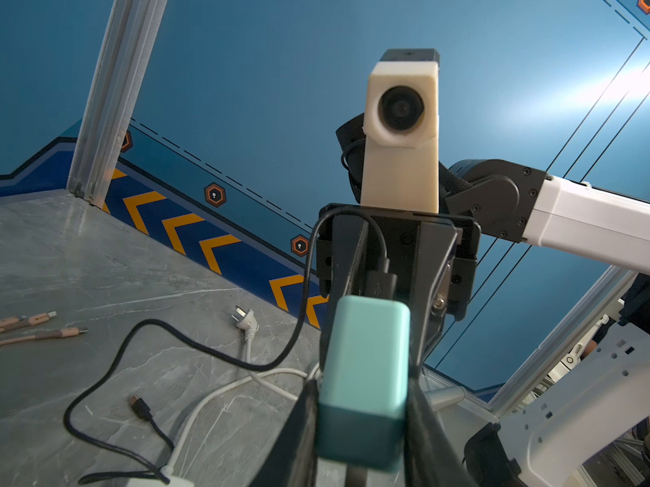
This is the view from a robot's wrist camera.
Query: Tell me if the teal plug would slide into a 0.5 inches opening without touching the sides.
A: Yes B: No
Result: B
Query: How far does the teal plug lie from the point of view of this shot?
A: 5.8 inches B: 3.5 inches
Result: B
